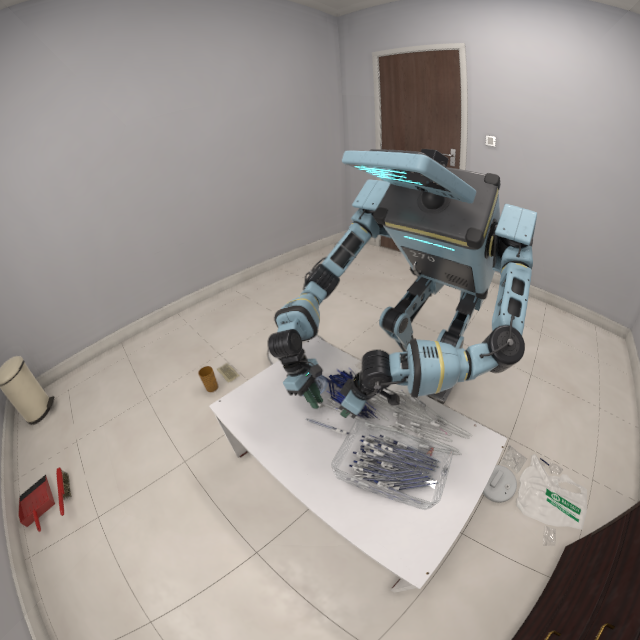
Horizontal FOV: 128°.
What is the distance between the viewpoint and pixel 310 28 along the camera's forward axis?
167.5 cm

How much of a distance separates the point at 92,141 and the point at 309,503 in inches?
82.21

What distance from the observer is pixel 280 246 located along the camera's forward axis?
2.563 metres

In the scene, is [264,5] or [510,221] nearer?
[510,221]

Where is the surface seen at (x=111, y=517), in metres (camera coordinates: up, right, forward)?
(-0.802, -0.846, 0.750)

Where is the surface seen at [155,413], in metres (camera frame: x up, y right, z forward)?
(-0.472, -0.831, 1.236)

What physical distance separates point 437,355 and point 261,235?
210.5 centimetres

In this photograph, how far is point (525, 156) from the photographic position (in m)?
1.519

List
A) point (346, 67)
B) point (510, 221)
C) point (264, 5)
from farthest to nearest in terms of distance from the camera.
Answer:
point (346, 67), point (264, 5), point (510, 221)

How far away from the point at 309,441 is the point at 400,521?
0.332 metres

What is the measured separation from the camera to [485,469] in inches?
24.14

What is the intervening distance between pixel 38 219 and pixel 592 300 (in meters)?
3.901

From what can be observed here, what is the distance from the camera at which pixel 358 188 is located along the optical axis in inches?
109.21

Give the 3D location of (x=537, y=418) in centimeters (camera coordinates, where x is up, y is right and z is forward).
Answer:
(-47.7, 105.3, 105.6)

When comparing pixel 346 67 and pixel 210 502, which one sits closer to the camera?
pixel 210 502

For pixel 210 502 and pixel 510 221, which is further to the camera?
pixel 210 502

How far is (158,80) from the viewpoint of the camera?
119.4 centimetres

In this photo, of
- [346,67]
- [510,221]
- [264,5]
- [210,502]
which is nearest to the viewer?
[510,221]

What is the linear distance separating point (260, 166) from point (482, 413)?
228.6cm

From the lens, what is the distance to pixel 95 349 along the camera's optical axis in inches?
62.65

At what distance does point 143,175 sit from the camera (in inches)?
57.31

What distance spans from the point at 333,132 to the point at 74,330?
2824 mm

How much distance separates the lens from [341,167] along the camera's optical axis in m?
2.717
